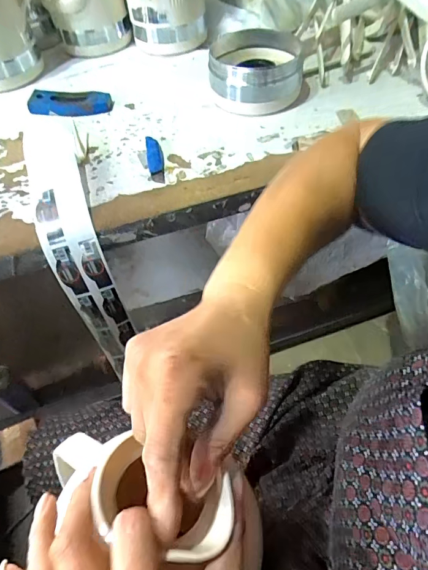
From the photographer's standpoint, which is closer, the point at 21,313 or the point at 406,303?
the point at 406,303

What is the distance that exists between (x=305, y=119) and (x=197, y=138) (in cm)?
17.8

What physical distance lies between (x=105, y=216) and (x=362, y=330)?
0.75 meters

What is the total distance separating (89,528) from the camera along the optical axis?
198 mm

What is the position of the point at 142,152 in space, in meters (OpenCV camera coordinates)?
(-0.111, -0.206, 0.605)

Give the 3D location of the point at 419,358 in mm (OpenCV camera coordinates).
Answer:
(128, 46, 244)

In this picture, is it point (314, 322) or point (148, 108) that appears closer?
point (148, 108)

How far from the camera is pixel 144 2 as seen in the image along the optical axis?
2.373ft

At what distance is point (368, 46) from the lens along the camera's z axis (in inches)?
29.93

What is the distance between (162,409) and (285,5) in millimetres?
952

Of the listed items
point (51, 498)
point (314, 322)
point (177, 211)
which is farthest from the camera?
point (314, 322)

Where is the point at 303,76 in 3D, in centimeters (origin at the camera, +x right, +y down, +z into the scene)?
(15.9, -37.1, 69.1)

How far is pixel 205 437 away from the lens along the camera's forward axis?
0.703 feet

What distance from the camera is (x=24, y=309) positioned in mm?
1212

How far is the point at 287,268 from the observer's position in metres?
0.27

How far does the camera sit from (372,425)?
247 millimetres

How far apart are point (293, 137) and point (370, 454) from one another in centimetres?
49.1

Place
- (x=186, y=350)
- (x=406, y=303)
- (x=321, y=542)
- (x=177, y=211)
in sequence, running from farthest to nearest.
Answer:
(x=406, y=303) → (x=177, y=211) → (x=321, y=542) → (x=186, y=350)

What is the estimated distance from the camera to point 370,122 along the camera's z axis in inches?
13.58

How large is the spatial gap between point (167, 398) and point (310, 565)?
0.24m

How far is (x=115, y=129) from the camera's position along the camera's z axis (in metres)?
0.64

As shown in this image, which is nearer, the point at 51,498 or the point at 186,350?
the point at 186,350

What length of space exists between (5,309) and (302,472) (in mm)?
1089
